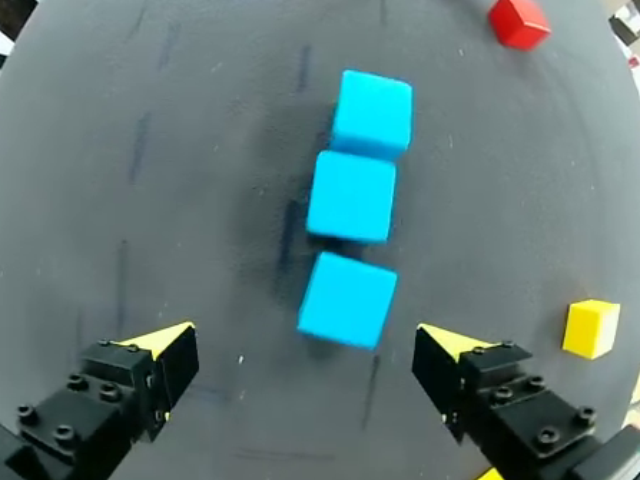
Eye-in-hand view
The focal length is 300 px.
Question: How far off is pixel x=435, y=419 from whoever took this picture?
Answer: around 137 millimetres

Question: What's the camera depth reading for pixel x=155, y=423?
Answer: around 65 millimetres

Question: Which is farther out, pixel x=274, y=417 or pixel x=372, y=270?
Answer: pixel x=274, y=417

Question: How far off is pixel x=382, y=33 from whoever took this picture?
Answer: around 143 millimetres

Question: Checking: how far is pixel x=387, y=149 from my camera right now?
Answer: around 115 millimetres

